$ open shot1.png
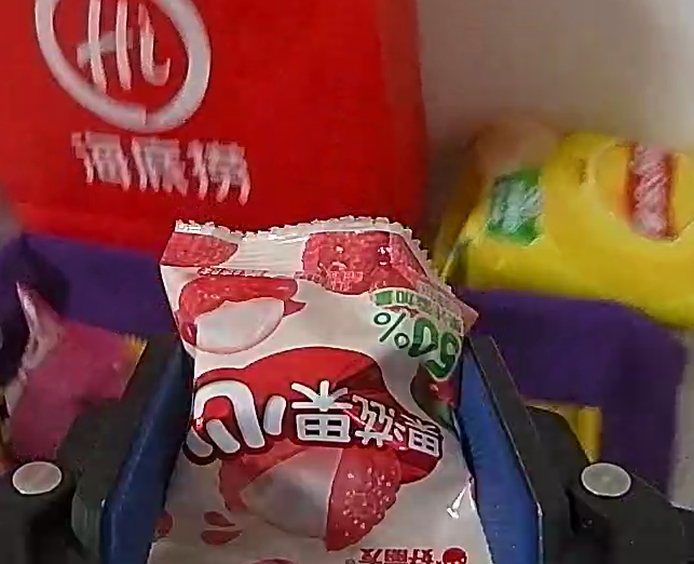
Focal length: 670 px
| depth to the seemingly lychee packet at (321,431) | 0.099 m |
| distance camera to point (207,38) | 0.235 m |
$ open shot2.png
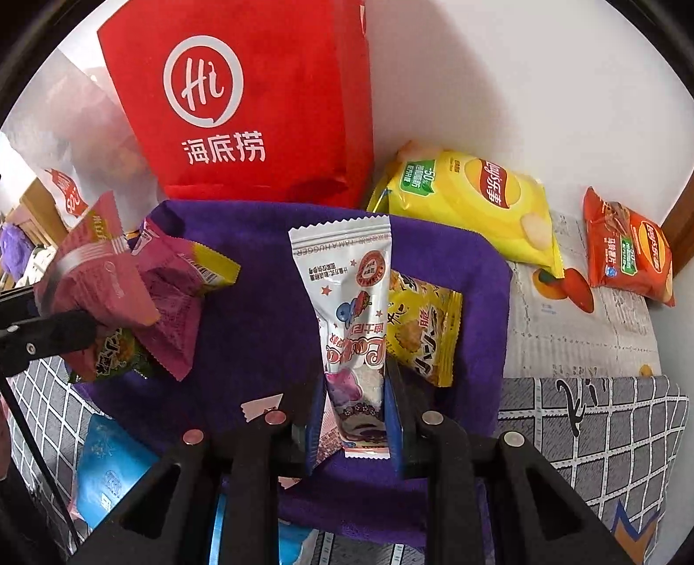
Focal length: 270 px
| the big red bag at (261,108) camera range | 0.156 m |
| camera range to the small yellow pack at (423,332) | 0.145 m |
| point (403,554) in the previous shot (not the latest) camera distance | 0.096 m |
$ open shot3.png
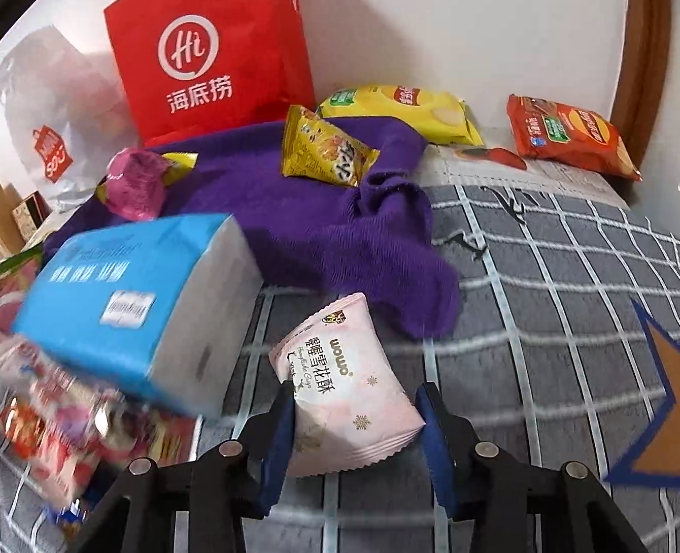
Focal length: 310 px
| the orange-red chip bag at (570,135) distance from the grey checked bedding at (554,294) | 0.268 m |
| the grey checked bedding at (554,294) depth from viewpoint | 0.152 m |
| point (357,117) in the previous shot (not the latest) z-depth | 0.185 m |
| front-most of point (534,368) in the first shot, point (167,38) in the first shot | point (167,38) in the first shot |
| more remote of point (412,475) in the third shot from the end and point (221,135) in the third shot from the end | point (221,135) in the third shot from the end |
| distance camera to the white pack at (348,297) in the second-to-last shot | 0.100 m |
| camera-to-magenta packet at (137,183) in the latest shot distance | 0.231 m |
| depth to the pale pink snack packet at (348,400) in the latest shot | 0.098 m |
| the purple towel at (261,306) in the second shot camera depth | 0.199 m |
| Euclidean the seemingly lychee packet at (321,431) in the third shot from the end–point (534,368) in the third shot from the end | 0.212 m |
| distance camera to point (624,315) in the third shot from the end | 0.282 m |
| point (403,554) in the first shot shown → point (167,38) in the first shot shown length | 0.213 m |
